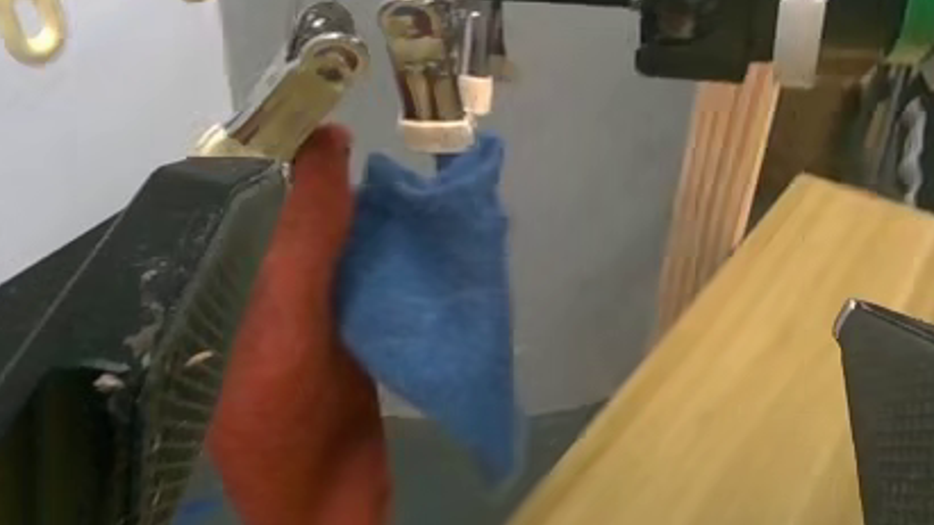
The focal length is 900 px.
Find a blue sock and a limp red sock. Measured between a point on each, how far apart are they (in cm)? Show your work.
Blue sock: pixel (426, 312), depth ~ 25.2 cm
Limp red sock: pixel (303, 460), depth ~ 25.4 cm
Difference across the image ~ 5.5 cm
Depth difference = 25.4 - 25.2 = 0.2 cm
Distance = sqrt(difference across the image**2 + depth difference**2) = sqrt(5.5**2 + 0.2**2) = 5.5 cm
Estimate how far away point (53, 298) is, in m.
0.067
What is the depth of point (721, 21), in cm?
20.7
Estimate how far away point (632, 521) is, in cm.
37.7
